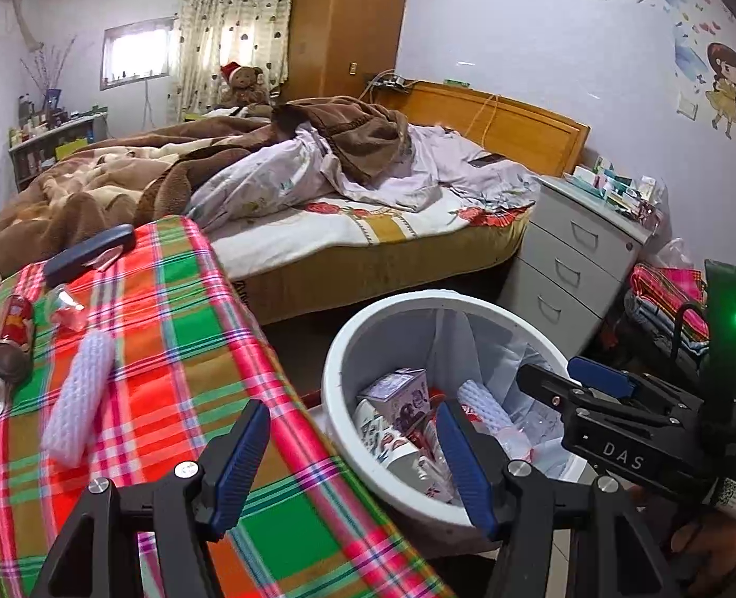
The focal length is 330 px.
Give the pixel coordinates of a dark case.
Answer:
[88,254]

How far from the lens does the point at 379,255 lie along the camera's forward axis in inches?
29.09

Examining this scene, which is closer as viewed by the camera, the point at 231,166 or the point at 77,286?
the point at 77,286

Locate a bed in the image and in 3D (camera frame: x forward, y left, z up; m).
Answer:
[360,215], at (0.793, 0.019, 0.209)

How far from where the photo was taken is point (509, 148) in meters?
1.268

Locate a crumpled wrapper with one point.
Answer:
[67, 310]

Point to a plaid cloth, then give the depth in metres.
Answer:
[175,373], 0.217 metres

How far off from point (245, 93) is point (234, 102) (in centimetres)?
11.0

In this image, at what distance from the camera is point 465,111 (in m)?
1.427

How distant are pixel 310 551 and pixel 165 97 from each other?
9.133ft

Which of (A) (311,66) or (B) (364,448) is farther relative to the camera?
(A) (311,66)

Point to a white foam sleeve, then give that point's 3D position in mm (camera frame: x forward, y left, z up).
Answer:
(80,394), at (153, 201, -63)

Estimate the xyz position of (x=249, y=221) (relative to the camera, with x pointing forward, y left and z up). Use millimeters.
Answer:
(679, 262, 176)

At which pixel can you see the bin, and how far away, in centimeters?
(360, 336), 28.3 centimeters

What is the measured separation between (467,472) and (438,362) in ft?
0.927

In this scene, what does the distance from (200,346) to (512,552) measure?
260mm

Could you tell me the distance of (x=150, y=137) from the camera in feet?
3.658

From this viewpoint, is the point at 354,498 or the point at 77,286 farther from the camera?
the point at 77,286

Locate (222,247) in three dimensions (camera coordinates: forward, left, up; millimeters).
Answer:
(588, 285, 104)

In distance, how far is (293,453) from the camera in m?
0.187

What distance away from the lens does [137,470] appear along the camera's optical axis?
148 mm

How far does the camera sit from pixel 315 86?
1.782 meters

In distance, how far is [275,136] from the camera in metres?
0.849
